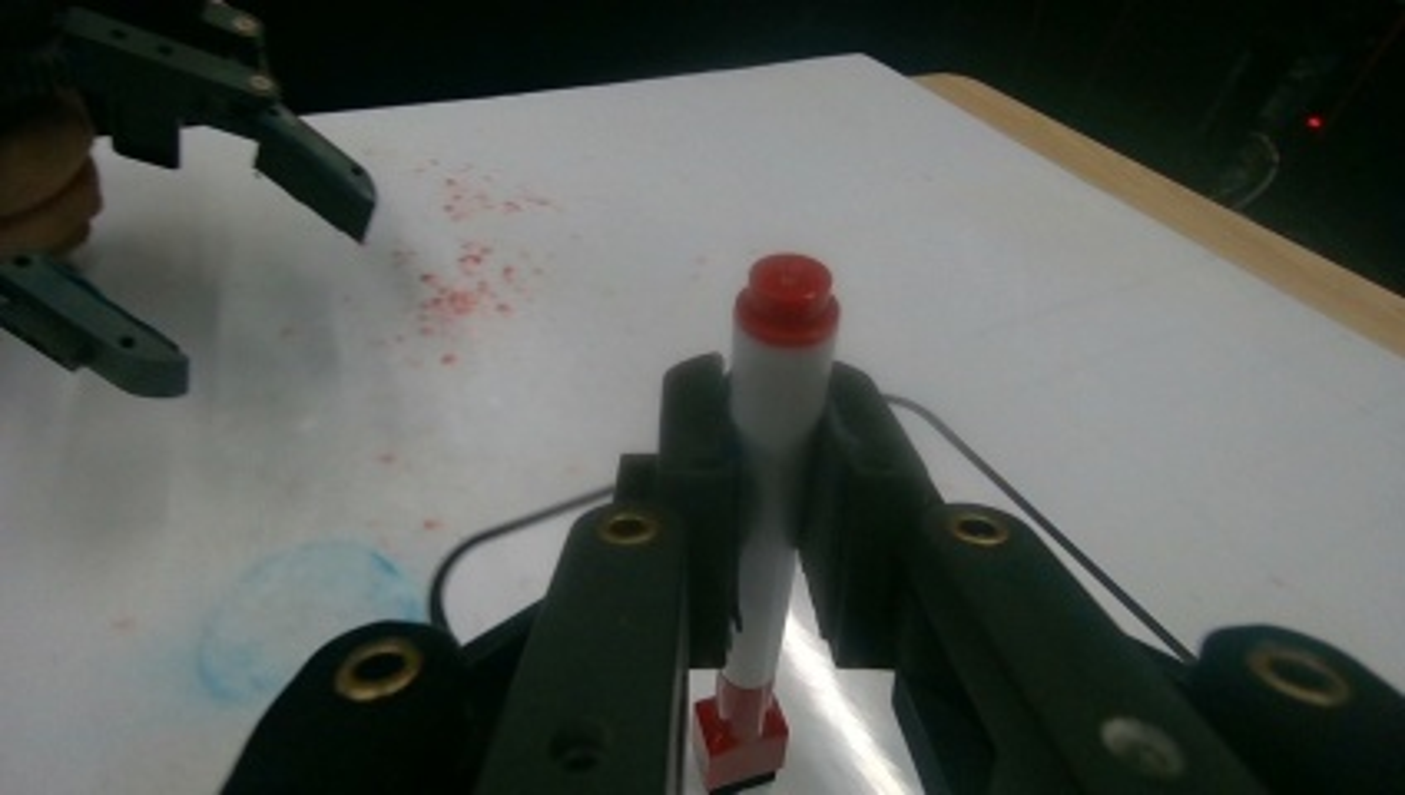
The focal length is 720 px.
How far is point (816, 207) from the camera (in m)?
0.337
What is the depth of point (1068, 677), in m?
0.053
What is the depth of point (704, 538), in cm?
7.9
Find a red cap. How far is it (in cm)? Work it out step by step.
Position in the image: (786, 306)
Edge pixels: (737, 301), (833, 301)
Apparent size = 833 - 737 = 96 px
Real size: about 1.0 cm
Distance from the camera = focal length * real size / apparent size = 720 * 1.0 / 96 = 7.5 cm
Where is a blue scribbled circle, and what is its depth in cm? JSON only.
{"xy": [329, 587], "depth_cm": 17.7}
